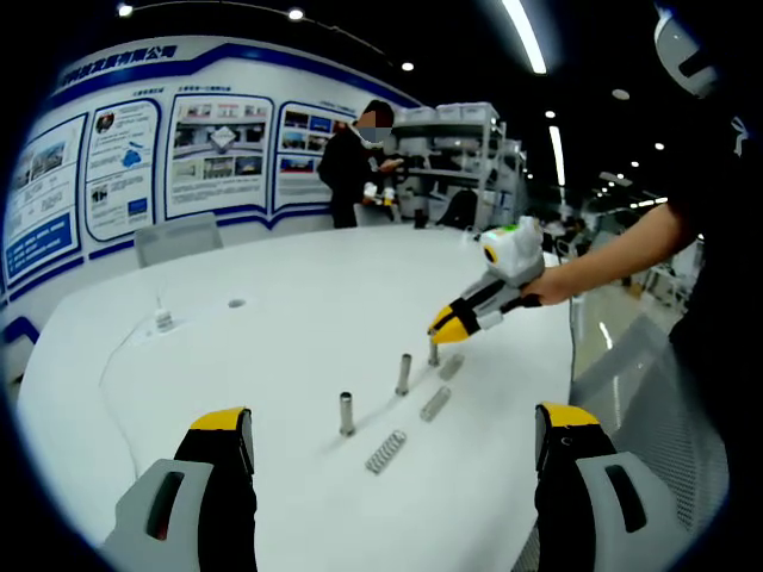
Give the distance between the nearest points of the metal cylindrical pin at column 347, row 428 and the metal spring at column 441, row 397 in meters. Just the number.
0.078
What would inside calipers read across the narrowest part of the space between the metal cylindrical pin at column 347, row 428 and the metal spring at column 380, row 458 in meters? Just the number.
0.034
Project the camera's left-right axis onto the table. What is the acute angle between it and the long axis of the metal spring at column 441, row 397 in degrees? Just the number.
49
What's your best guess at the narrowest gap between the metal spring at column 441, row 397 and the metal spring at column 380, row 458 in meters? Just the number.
0.037
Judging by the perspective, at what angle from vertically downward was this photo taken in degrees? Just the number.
68
